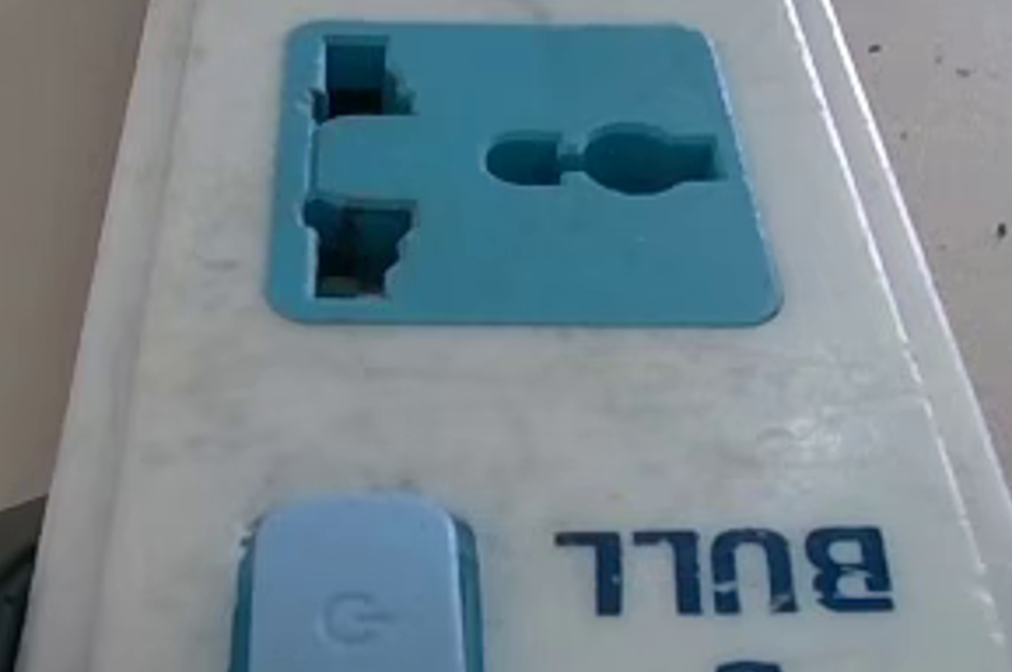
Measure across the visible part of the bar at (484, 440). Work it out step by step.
Physical span ≈ 5.8 cm
Endpoints: (42, 601), (921, 282)
Apparent span = √((921 − 42)² + (601 − 282)²) = 935 px
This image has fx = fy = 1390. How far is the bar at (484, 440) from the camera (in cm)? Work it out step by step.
Distance = focal length × physical span ÷ apparent span = 1390 × 5.8 ÷ 935 = 8.6 cm
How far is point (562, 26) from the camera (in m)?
0.107
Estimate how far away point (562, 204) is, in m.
0.093
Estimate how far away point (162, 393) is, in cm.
8.3
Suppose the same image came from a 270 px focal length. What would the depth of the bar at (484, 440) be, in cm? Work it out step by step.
Distance = focal length × physical span ÷ apparent span = 270 × 5.8 ÷ 935 = 1.7 cm
